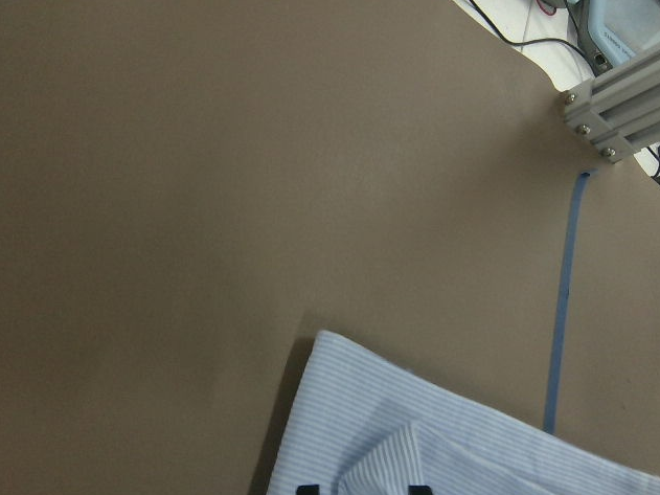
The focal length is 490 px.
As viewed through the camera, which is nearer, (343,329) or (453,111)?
(343,329)

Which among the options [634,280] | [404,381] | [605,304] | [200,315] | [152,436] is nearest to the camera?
[152,436]

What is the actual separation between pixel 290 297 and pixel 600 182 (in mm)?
297

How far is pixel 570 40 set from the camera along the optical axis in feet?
2.089

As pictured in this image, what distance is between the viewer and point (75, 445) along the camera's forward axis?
0.178 meters

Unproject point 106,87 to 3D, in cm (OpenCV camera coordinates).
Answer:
(-10.0, -7.1, 21.7)

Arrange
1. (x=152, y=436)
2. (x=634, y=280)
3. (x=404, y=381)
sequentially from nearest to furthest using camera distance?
(x=152, y=436) → (x=404, y=381) → (x=634, y=280)

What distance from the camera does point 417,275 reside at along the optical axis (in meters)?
0.277

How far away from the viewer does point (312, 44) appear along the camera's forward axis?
28.1 cm

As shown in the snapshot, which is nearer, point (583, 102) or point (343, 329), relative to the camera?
point (343, 329)

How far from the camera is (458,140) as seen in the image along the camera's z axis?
0.323 m

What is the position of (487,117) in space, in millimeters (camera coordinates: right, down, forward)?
(111, -91, 343)

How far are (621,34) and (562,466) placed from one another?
0.601m

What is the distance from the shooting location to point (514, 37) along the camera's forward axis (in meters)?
0.577

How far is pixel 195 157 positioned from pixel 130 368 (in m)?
0.099

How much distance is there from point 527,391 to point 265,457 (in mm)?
171

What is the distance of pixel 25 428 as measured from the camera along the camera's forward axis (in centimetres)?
17.2

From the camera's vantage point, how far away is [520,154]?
0.351 m

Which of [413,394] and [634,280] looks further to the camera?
[634,280]

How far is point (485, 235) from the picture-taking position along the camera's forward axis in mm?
313

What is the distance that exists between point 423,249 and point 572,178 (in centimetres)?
17.1

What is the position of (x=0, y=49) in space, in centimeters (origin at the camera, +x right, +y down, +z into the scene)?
(-13.5, -8.1, 19.9)

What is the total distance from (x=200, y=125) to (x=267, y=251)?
69 mm
